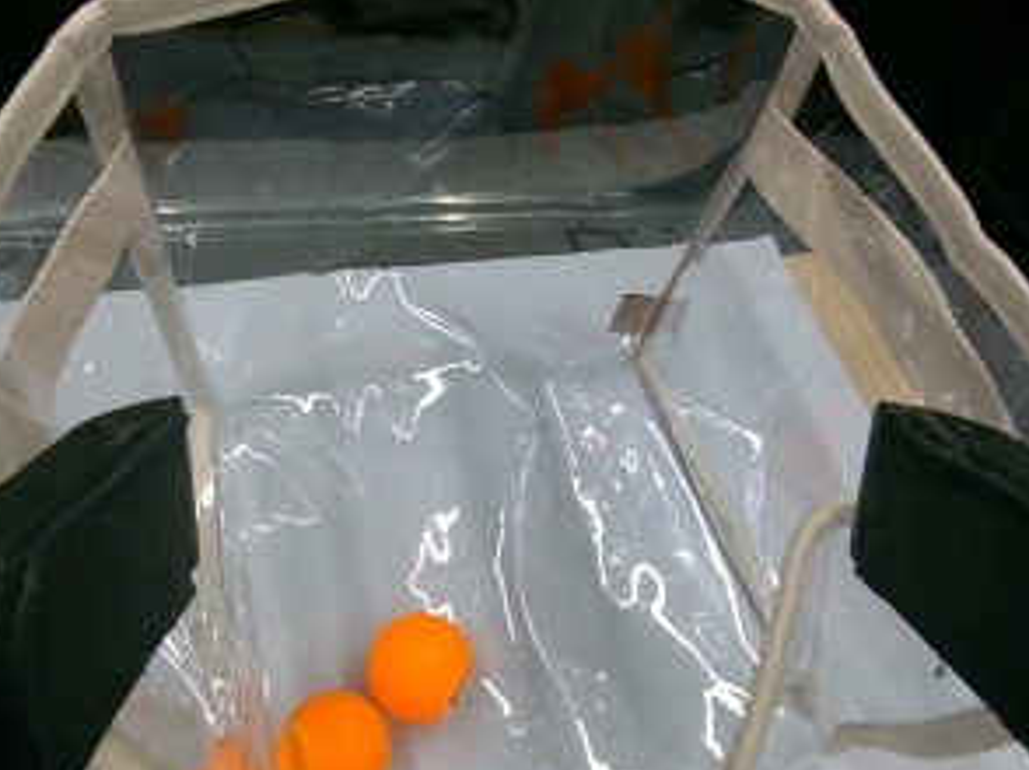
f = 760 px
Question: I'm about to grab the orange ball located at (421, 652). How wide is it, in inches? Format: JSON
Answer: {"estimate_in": 1.5}

